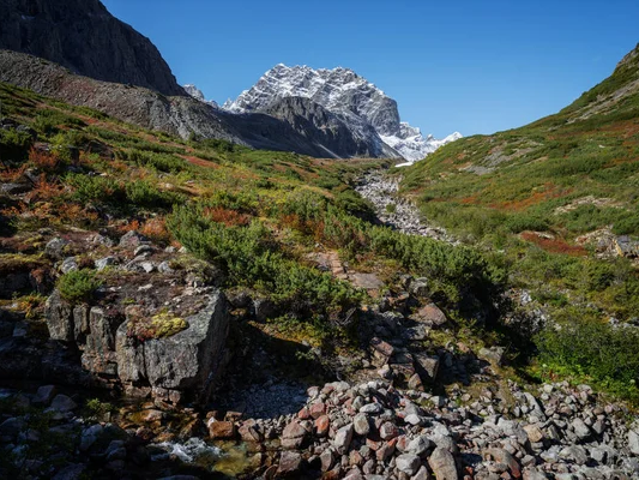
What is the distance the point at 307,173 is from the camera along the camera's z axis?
46.0 m

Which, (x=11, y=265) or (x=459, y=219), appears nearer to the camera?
(x=11, y=265)

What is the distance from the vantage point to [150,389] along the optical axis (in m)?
5.90

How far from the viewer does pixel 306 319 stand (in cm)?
818

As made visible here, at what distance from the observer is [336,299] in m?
7.94

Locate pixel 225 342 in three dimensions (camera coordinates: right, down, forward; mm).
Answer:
(-1819, 1988, 6875)

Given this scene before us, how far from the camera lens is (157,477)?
4.70 meters

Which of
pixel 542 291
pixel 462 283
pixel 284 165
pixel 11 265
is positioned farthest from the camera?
pixel 284 165

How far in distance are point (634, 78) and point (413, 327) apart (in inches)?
3033

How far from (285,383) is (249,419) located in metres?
1.11

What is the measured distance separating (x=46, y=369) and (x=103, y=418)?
63.0 inches

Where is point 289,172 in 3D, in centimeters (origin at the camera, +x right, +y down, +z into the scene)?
(-328, -737, 3858)

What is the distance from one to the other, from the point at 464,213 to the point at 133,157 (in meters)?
23.4

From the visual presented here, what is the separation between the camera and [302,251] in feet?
38.2

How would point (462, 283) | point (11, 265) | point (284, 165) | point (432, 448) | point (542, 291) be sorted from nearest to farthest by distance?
point (432, 448) → point (11, 265) → point (462, 283) → point (542, 291) → point (284, 165)

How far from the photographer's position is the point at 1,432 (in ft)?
14.9

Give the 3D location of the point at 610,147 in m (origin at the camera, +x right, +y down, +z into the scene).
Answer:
(28.64, -9.15, 35.42)

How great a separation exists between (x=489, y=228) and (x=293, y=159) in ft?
130

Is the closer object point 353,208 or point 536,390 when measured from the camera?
point 536,390

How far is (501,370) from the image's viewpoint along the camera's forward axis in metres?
8.49

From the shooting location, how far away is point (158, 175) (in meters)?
18.3

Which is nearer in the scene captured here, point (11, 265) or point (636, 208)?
point (11, 265)

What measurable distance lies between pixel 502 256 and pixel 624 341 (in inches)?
403
